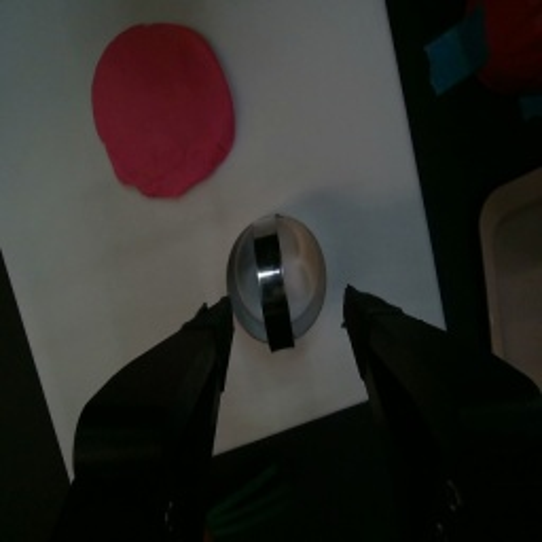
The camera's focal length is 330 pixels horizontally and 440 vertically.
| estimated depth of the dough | 20.1 cm |
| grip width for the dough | 8.2 cm |
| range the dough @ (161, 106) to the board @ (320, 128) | 9.8 cm |
